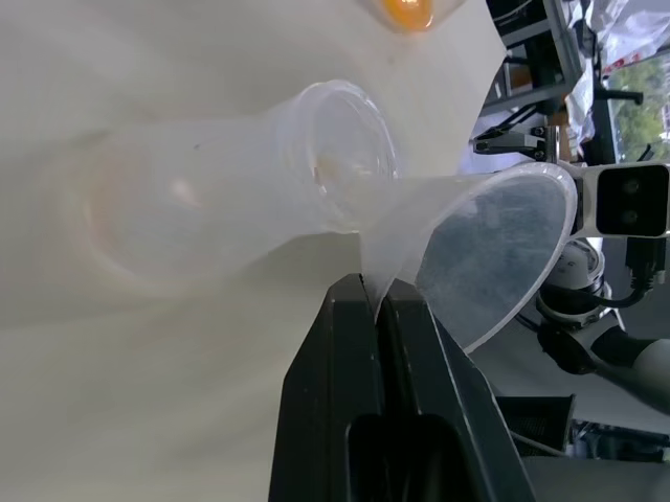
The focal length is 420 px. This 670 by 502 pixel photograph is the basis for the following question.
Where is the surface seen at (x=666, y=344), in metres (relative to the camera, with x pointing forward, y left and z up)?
(0.379, -0.310, -0.086)

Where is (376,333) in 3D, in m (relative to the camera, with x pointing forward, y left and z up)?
(0.068, -0.007, -0.013)

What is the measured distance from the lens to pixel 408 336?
67 mm

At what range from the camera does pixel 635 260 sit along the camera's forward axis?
24.3cm

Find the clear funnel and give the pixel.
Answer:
(475,257)

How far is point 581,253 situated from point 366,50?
0.847 feet

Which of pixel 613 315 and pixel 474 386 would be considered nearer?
pixel 474 386

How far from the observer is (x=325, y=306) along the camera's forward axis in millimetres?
76

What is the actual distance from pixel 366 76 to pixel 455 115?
14.5 cm

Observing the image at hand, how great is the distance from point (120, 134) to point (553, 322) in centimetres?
43.4

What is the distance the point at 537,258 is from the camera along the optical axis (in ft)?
0.404

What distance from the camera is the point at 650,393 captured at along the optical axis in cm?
36.9

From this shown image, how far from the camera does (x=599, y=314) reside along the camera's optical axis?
412 millimetres

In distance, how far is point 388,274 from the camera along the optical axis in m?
0.083

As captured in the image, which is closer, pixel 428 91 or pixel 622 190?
pixel 622 190

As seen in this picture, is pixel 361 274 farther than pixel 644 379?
No

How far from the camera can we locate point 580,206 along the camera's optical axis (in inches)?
9.66

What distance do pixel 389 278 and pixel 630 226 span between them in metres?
0.216
